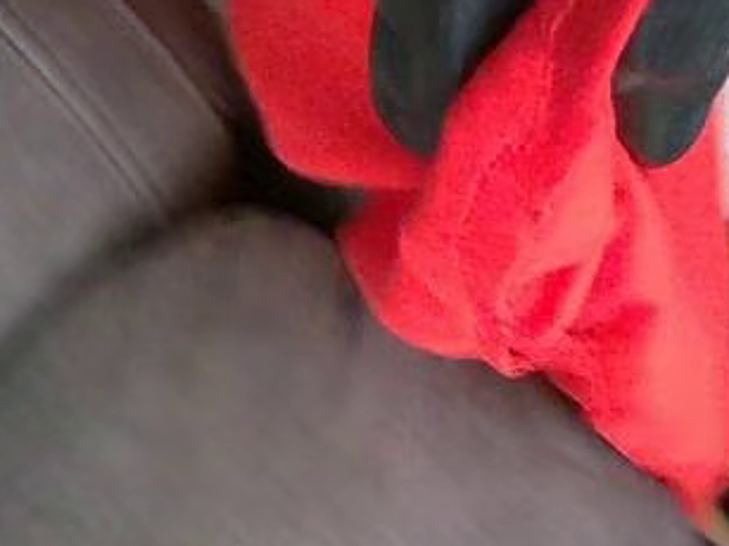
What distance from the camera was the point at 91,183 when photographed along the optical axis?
11.67 inches

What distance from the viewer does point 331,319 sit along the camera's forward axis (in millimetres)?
265

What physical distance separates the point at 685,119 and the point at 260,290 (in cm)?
20.6

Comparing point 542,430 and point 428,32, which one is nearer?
point 428,32

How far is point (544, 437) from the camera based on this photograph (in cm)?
28.6

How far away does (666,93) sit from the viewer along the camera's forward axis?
0.214 ft

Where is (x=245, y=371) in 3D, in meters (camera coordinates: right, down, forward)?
(-0.030, 0.025, 0.258)

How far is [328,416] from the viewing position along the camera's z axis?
0.256 meters

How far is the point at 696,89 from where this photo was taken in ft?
0.213

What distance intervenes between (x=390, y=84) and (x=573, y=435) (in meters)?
0.242

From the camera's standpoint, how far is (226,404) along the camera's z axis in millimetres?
255

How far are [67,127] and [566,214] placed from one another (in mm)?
245

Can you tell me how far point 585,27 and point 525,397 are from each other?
9.32 inches

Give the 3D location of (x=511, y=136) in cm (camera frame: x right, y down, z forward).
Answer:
(1.0, -1.0, 6.6)

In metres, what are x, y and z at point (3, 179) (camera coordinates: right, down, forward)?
(-0.100, -0.027, 0.284)

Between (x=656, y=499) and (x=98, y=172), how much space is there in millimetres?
206

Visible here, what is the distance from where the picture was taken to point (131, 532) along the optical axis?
25.5cm

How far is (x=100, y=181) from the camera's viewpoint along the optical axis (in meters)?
0.297

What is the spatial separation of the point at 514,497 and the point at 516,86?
22.5cm
